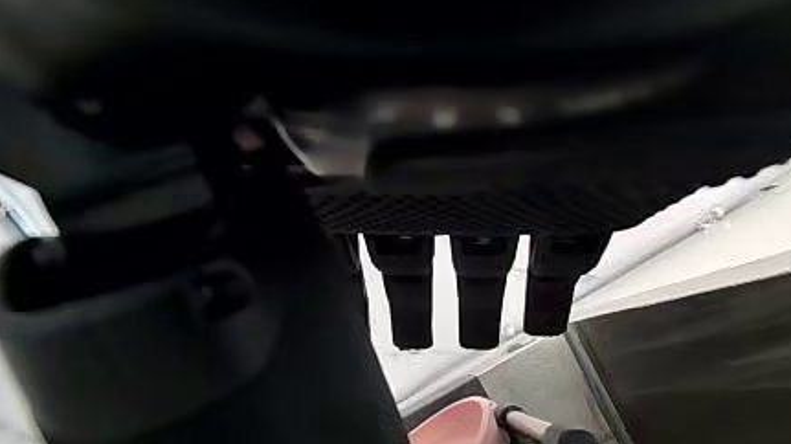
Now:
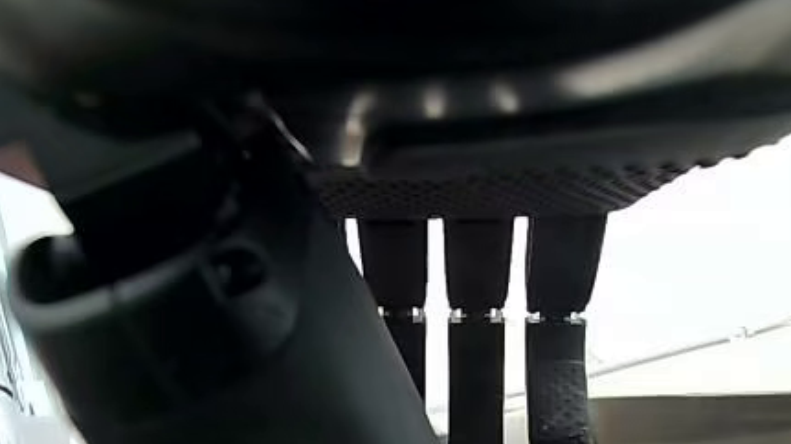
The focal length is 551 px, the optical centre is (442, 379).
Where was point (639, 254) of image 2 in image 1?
hidden
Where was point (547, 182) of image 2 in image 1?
on the gripper
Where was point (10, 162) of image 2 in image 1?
on the gripper
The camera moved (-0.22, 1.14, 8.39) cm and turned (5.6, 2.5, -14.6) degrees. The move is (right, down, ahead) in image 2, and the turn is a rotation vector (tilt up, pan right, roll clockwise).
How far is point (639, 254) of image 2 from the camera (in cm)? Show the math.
Same point in image 1: hidden, so can't triangulate
Depth by eye ≈ 43.5 cm
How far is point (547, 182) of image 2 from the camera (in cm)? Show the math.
Same point in image 1: it moves with the camera, so can't triangulate
Depth by eye ≈ 7.9 cm
